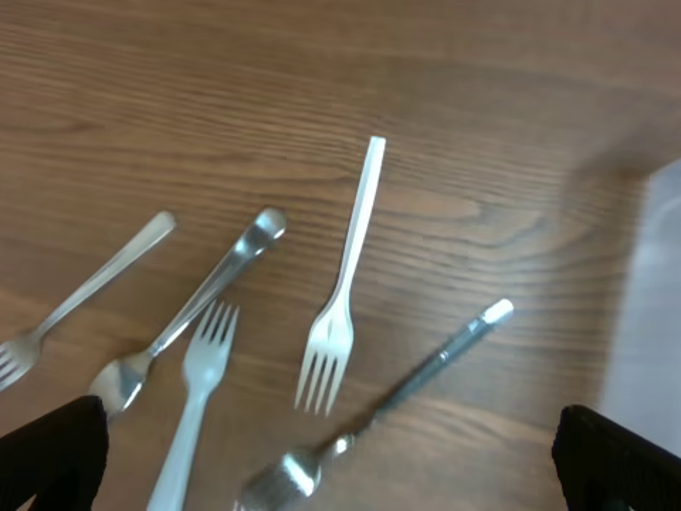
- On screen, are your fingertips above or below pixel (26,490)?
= above
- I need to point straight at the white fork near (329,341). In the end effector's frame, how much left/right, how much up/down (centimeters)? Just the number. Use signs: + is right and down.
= (-0.2, 9.8)
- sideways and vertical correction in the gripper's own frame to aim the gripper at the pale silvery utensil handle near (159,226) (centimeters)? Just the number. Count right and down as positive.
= (-11.1, 4.0)
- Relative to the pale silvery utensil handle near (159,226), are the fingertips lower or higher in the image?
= lower
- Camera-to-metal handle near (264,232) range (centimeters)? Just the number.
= 28.8
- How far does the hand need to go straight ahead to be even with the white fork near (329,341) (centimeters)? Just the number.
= 15.9
